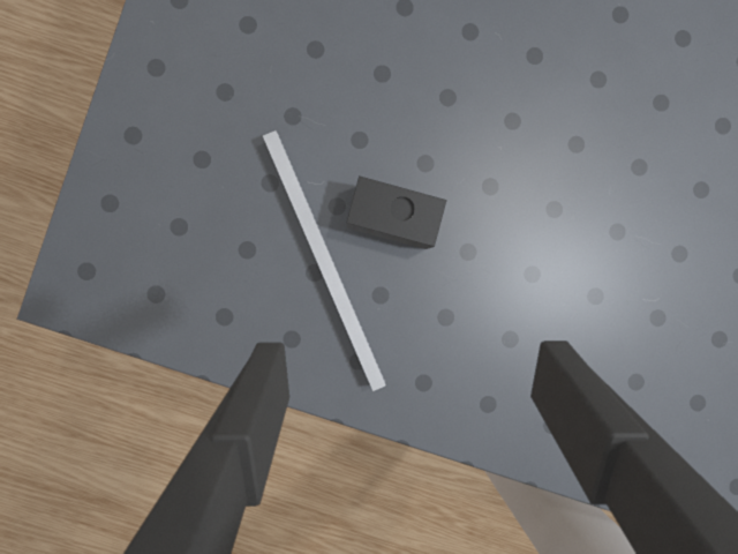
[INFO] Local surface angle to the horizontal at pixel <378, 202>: 0°
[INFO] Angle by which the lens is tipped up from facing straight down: 2°
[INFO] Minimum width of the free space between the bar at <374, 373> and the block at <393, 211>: 0.8 inches
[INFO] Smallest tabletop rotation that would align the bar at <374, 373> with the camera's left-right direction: 67°
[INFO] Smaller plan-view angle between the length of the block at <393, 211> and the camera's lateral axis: 15°
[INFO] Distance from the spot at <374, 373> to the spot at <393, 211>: 4.8 inches
